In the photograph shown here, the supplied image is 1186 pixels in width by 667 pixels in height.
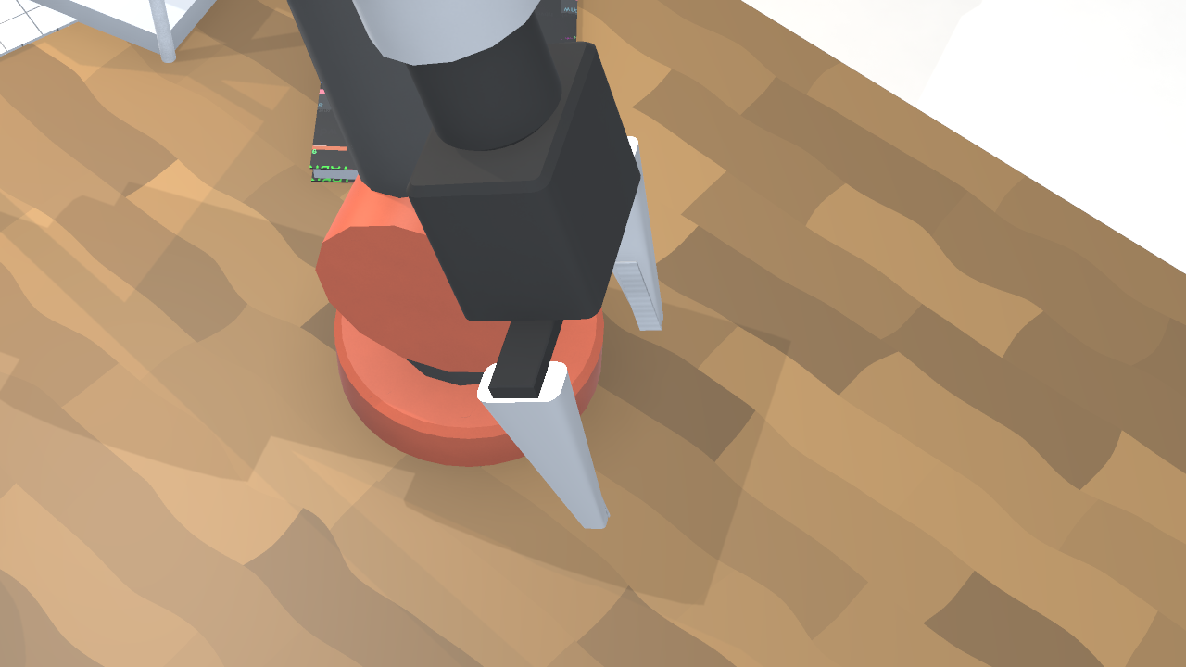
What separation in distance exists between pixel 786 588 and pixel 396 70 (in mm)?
331

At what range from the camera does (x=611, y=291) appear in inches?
40.87

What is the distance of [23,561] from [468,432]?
0.740 feet

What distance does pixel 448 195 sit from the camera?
1.833 feet

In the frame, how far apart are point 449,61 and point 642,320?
0.193 meters

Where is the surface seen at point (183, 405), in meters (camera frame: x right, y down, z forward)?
(-0.211, 0.037, 0.986)

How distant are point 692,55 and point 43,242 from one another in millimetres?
391

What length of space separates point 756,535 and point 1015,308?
0.679 ft

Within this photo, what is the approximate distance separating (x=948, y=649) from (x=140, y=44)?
581 millimetres

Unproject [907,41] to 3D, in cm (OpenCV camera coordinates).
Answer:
(33.1, -30.7, 200.7)

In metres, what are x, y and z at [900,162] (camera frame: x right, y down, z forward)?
(0.177, -0.098, 1.098)

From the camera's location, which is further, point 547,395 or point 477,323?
point 477,323

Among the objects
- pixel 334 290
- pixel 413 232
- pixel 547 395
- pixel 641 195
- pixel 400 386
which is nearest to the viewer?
pixel 547 395

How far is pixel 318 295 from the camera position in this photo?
1029 mm

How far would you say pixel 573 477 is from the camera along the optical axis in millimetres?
616

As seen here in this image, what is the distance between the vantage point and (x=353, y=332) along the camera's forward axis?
3.196 feet

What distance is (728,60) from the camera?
44.82 inches

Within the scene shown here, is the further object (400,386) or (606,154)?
(400,386)

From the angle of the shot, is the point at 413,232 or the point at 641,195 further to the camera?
the point at 413,232

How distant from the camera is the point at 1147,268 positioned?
3.481 ft

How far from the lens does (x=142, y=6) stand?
3.682ft

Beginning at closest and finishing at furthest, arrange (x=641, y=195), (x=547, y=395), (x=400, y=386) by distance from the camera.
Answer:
(x=547, y=395)
(x=641, y=195)
(x=400, y=386)

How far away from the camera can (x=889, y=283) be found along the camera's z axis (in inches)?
41.27
